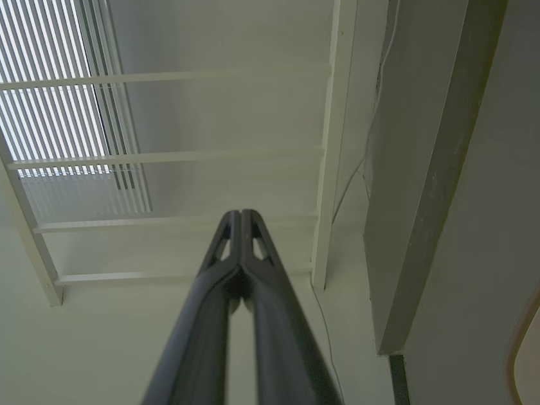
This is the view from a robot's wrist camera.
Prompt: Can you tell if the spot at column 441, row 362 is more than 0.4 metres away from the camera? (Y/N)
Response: Y

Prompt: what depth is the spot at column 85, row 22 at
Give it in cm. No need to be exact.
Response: The depth is 68 centimetres.

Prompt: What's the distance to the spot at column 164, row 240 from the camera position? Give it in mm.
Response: About 1019 millimetres.

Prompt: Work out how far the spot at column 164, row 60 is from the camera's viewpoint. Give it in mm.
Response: The spot at column 164, row 60 sits about 884 millimetres away.

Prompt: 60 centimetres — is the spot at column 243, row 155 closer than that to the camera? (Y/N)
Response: N

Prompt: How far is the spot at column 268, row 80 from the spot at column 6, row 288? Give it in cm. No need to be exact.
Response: I'd say 108 centimetres.

